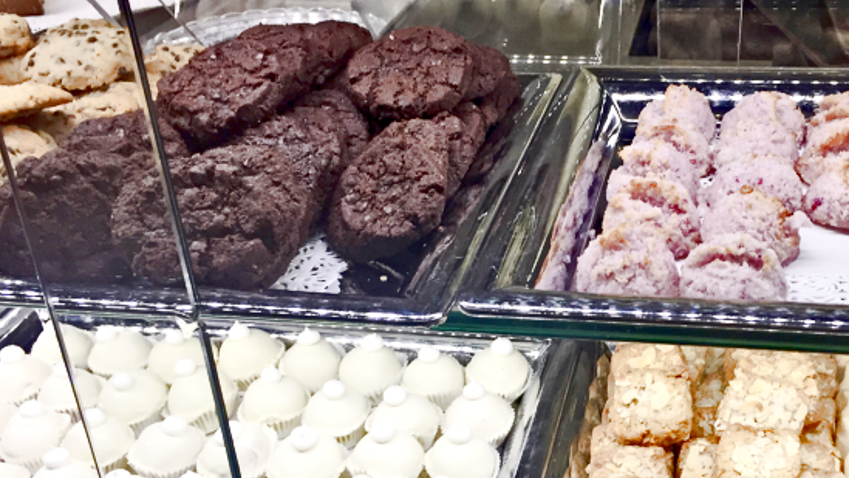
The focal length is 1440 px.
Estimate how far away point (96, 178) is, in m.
0.552
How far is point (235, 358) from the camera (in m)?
0.745
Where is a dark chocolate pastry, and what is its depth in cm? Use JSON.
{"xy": [218, 218], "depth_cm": 58.7}
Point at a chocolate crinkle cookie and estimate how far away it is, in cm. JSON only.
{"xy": [251, 78], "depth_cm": 68.0}
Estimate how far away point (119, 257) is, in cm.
53.9
